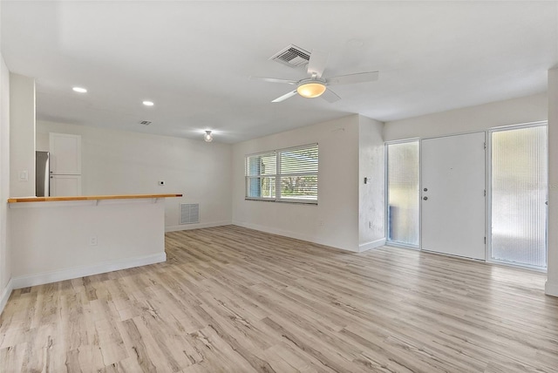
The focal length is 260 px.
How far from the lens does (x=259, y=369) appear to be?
1667 millimetres

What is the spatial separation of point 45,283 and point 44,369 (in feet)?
6.35

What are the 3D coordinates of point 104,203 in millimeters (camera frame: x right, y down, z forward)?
(-2419, 235, 3555)

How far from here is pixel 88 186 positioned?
548 centimetres

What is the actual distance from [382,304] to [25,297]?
12.2ft

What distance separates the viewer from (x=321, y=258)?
4234 millimetres

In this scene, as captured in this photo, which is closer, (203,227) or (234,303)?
(234,303)

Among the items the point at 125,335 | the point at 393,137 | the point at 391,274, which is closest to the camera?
the point at 125,335

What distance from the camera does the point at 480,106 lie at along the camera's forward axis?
404 centimetres

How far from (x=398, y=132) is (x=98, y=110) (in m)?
5.43

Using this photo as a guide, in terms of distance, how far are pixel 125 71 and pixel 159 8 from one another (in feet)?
4.27

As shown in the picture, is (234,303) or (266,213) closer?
(234,303)

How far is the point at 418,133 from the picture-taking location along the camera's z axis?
4.72 metres

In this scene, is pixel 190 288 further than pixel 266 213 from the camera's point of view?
No

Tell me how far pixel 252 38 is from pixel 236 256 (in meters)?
3.29

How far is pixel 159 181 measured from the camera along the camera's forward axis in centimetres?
641

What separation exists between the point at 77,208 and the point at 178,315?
7.10ft

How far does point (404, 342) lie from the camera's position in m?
1.96

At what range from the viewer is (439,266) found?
151 inches

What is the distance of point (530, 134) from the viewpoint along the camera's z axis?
12.0ft

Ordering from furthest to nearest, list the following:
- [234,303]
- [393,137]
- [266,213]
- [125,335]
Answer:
[266,213] → [393,137] → [234,303] → [125,335]

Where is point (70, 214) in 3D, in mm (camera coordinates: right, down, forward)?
(-2675, 363, 3291)

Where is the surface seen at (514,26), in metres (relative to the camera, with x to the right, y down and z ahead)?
(1.85, -1.25, 2.01)
